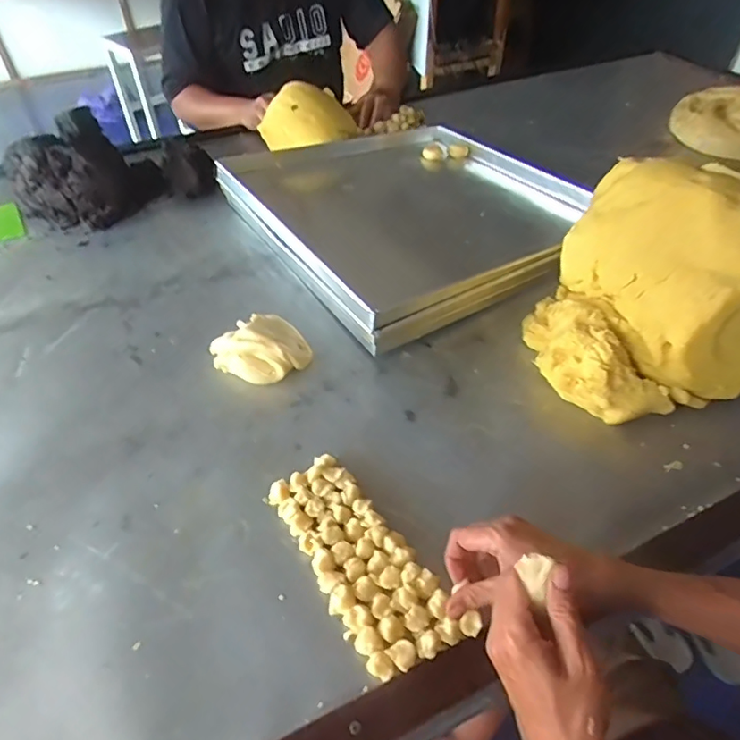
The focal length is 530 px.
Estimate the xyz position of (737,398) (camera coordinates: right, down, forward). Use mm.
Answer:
(416, 32, 600)

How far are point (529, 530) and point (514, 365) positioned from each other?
0.920ft

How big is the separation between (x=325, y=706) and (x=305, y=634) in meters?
0.06

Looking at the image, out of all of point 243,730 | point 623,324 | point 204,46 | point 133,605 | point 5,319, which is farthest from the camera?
point 204,46

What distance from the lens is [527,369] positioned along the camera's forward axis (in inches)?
26.60

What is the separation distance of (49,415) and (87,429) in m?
0.06

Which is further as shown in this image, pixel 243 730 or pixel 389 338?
pixel 389 338

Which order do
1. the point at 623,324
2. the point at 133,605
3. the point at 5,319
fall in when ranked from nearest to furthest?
the point at 133,605
the point at 623,324
the point at 5,319

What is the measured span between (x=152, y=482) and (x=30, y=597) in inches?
5.68

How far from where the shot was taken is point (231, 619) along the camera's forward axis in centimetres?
47.1

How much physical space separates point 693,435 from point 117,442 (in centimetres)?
65.1

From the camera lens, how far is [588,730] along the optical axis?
32.2cm

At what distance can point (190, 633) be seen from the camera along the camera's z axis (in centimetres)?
46.4

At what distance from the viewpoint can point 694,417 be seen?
1.980 ft

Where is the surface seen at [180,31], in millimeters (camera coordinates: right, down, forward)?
(-440, -787, 1233)

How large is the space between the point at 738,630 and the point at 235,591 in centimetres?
41.1

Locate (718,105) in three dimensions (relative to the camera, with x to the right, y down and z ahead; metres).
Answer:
(0.687, -0.521, 1.045)

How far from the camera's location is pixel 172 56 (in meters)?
1.27

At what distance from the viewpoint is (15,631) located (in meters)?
0.47

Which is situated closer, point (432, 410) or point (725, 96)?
point (432, 410)

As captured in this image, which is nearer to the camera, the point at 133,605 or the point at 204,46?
the point at 133,605

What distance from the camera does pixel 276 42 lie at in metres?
1.27

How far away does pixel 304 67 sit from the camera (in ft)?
4.39
